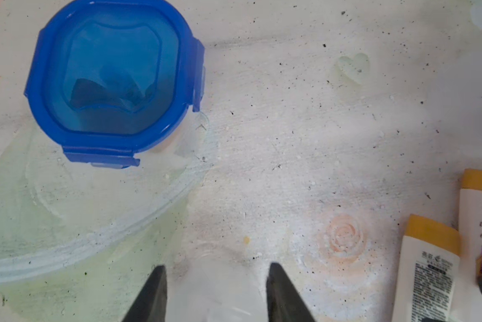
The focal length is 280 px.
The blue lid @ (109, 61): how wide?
about 0.084 m

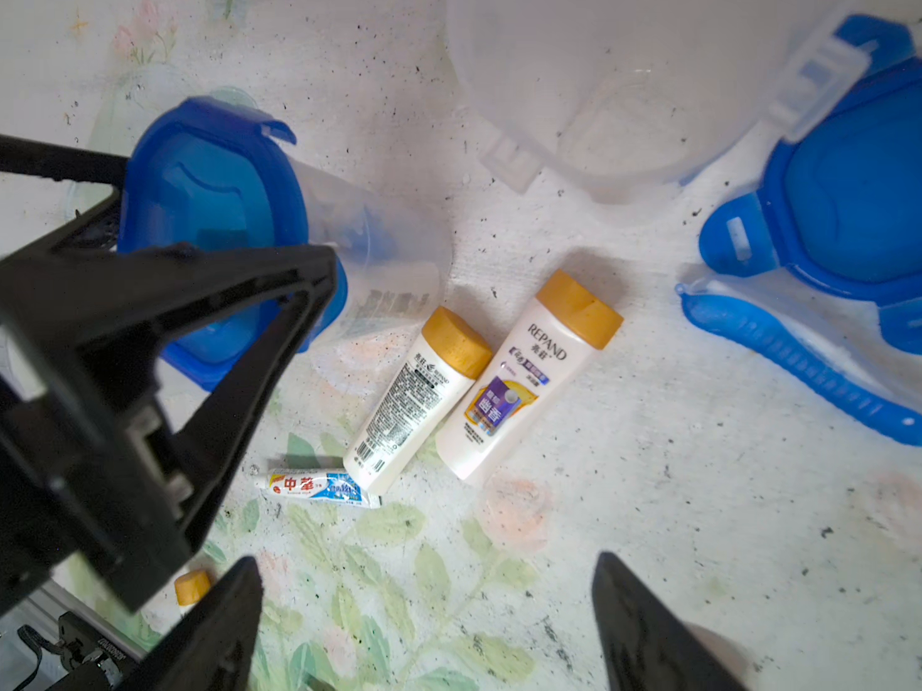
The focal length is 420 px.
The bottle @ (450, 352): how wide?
about 0.036 m

